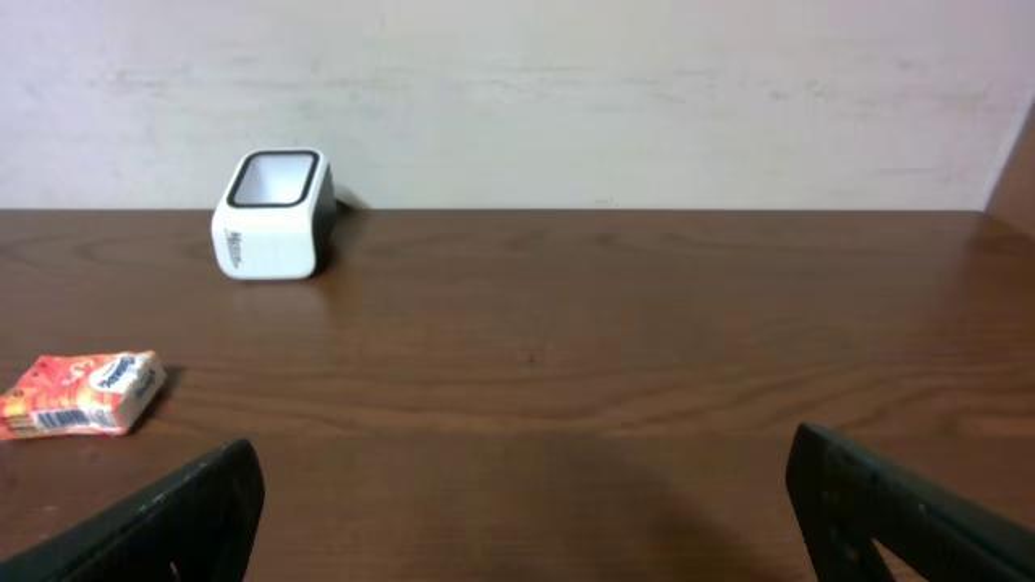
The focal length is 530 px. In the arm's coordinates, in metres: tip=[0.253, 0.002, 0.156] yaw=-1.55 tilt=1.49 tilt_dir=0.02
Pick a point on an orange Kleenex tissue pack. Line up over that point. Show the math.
Orange Kleenex tissue pack: pixel (81, 395)
Spot straight below the gripper: below the picture
Gap right in the picture ≈ -0.258 m
Gap up in the picture ≈ 0.170 m
Picture right, in the arm's axes = (cos(yaw), sin(yaw)) = (cos(-1.55), sin(-1.55)) = (0.021, -1.000)
Picture up, in the arm's axes = (-sin(yaw), cos(yaw)) = (1.000, 0.021)
Move = gap right · picture right + gap up · picture up = -0.258 · (0.021, -1.000) + 0.170 · (1.000, 0.021) = (0.165, 0.262) m
Target = tip + move = (0.253, 0.002) + (0.165, 0.262) = (0.418, 0.264) m
Distance to move = √(0.165² + 0.262²) = 0.310 m
Lined up to begin with (within 0.02 m)? 0.310 ≥ 0.02, so no
